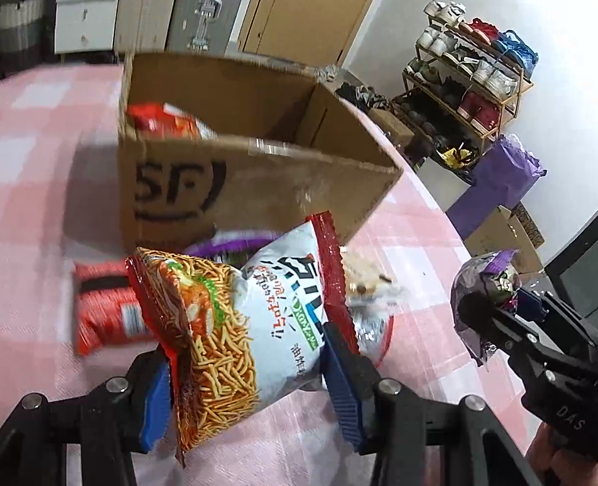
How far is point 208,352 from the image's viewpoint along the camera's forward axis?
0.282 ft

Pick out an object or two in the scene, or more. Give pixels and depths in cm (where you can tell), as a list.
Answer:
- pale bag (371, 285)
- shoe rack (469, 83): 189.1 cm
- red snack bag (105, 309)
- cardboard box (262, 186)

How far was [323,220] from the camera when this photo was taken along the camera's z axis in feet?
0.431

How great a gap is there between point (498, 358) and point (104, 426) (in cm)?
45.1

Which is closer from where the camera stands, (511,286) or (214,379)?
(214,379)

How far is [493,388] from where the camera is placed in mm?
297

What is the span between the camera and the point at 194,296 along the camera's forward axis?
0.297 ft

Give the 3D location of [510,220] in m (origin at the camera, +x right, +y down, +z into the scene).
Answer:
(1.386, -0.159, 1.631)

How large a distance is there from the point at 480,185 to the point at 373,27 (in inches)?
83.88

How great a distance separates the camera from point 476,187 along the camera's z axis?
5.934ft

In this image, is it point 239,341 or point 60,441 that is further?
point 239,341

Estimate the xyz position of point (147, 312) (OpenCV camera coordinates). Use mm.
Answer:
(-55, 25, 100)

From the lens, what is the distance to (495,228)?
1.650 m

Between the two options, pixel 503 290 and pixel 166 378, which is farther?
pixel 503 290

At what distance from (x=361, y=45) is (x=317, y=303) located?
3.610 meters

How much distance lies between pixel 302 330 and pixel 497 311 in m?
0.118

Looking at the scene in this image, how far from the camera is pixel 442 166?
1604mm

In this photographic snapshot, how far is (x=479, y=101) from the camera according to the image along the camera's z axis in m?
1.776
